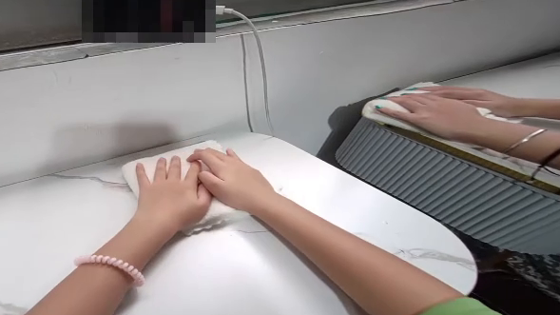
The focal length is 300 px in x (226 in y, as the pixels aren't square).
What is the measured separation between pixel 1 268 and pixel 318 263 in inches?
12.45

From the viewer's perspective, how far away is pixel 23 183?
13.12 inches

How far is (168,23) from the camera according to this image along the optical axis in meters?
0.482

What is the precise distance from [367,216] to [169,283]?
0.262 meters

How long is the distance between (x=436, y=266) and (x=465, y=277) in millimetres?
26

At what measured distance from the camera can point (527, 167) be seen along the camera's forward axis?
0.621m

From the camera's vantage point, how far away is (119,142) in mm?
424

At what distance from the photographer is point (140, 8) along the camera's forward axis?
0.464 meters

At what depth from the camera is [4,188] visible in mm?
316

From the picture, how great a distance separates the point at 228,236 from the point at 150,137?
24.5cm

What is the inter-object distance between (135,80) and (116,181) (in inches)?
6.95

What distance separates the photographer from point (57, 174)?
0.371 m

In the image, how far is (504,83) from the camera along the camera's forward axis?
3.115ft

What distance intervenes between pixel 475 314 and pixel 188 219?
0.737 ft

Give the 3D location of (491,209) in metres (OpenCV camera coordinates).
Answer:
(0.300, 0.116, 0.653)

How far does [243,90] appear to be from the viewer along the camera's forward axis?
0.531m

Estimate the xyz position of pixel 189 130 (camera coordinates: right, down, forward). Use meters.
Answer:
(-0.140, -0.063, 0.511)

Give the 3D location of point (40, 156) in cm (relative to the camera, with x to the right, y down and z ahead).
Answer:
(-31.4, -1.3, 34.3)
